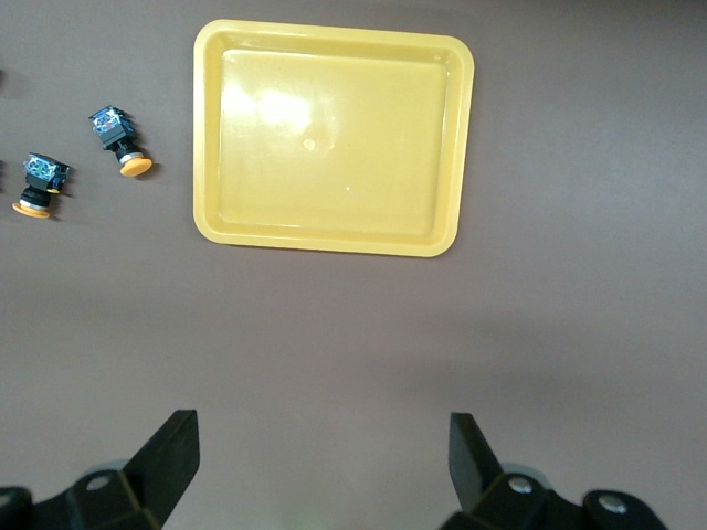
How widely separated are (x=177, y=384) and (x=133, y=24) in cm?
47.6

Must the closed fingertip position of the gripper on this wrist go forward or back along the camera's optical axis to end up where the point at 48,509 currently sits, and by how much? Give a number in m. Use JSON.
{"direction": "back", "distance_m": 0.060}

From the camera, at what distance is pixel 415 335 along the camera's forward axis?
59.4 cm

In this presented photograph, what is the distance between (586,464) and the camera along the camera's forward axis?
2.067 feet

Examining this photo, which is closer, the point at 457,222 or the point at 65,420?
the point at 457,222

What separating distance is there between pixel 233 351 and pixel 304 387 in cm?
11.1

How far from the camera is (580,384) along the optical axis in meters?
0.608

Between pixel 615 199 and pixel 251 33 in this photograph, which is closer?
pixel 251 33

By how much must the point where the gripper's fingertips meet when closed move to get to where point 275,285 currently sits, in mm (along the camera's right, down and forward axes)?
(-99, -34, 417)

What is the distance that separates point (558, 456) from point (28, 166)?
823mm

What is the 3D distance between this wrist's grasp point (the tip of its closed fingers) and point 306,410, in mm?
477

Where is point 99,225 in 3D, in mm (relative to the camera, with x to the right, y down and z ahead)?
(-343, -55, 568)

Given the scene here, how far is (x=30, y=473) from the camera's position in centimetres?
63.0

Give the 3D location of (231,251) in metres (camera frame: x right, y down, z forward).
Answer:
(-0.167, -0.021, 0.572)

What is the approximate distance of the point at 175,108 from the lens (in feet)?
1.775

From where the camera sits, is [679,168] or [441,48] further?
[679,168]

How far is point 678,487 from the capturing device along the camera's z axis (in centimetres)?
63.7

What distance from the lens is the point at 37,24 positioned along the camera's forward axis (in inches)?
20.59

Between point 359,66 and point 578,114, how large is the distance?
0.937ft

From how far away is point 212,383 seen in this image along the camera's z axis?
60.6 cm

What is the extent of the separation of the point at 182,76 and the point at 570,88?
490 millimetres

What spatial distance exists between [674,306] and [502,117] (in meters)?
0.357

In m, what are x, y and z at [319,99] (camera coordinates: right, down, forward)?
(-0.046, -0.210, 0.538)

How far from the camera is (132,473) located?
0.113 m

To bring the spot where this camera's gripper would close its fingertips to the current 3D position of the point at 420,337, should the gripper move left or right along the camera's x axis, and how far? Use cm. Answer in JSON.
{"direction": "right", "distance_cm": 10.0}

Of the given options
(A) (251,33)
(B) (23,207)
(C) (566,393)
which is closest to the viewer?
(A) (251,33)

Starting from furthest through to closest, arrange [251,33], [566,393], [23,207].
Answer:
[566,393] → [23,207] → [251,33]
